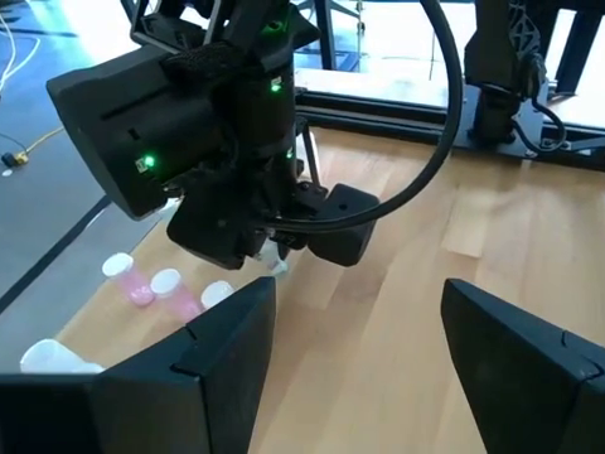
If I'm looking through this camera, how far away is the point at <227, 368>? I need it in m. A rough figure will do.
0.07 meters from the camera.
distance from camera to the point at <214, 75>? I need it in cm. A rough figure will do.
The camera is 22 centimeters from the point at <214, 75>.
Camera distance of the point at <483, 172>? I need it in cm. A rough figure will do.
About 55 centimeters from the camera.
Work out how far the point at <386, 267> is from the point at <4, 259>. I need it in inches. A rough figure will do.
Best guess: 77 inches.
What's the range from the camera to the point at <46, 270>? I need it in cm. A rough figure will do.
175 centimeters or so.
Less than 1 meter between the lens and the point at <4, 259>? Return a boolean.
False
